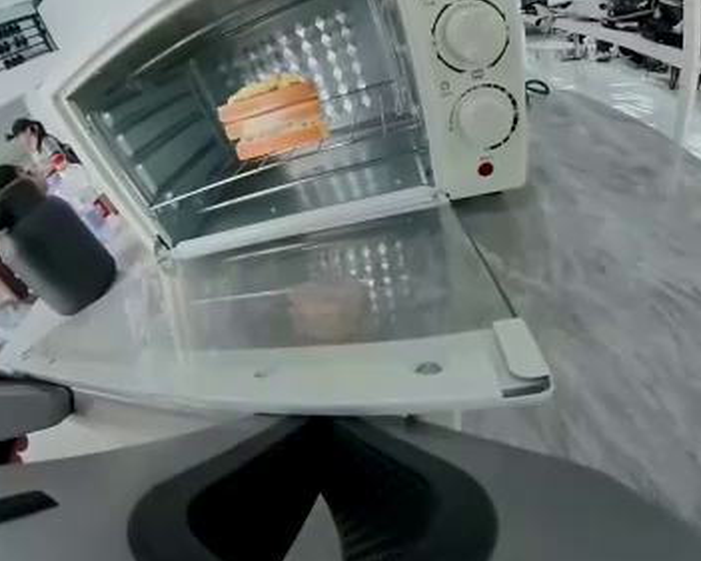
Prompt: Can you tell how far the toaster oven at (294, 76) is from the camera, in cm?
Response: 23.2 cm, roughly.

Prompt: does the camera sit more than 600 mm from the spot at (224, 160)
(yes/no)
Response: No

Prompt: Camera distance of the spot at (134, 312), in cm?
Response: Around 32.3 cm.

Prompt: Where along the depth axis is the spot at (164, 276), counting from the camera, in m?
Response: Around 0.361 m.

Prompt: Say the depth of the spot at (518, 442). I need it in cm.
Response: The camera is 13.9 cm from the spot at (518, 442).

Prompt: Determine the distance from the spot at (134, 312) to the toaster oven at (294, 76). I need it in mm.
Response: About 331 mm.

